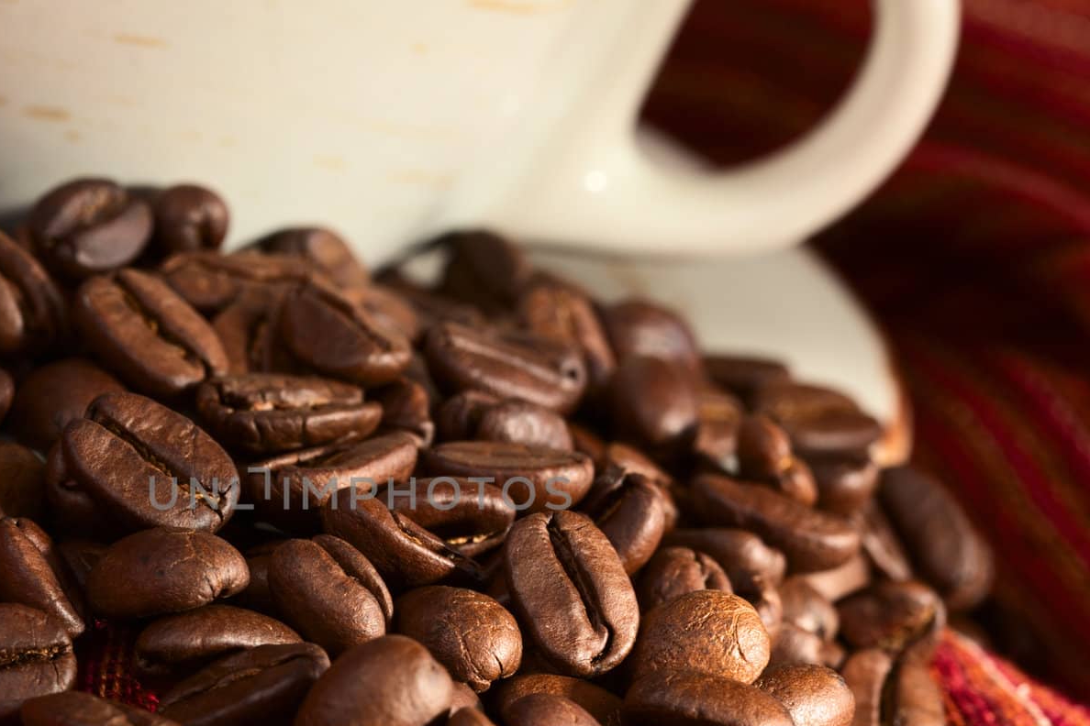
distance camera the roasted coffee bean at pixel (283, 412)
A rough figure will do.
13 cm from the camera.
